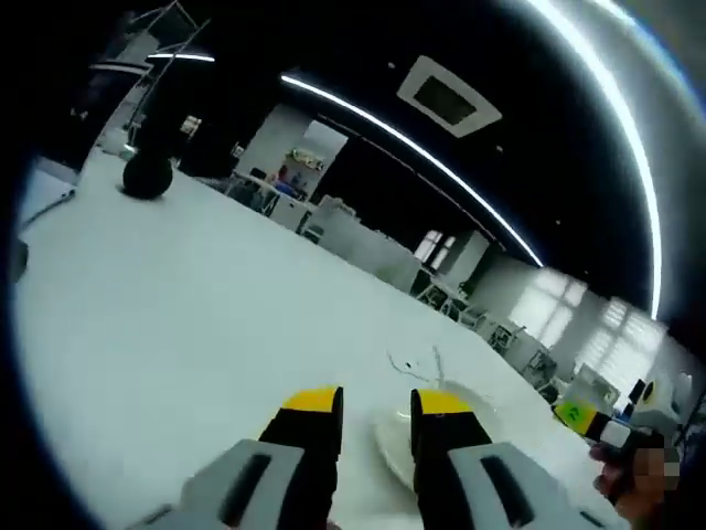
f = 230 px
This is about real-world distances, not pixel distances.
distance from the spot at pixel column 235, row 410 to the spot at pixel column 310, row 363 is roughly one hundred thirteen millimetres
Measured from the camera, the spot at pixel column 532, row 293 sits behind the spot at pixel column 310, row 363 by four thousand three hundred eighteen millimetres.
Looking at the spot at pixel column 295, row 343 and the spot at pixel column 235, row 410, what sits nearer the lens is the spot at pixel column 235, row 410.
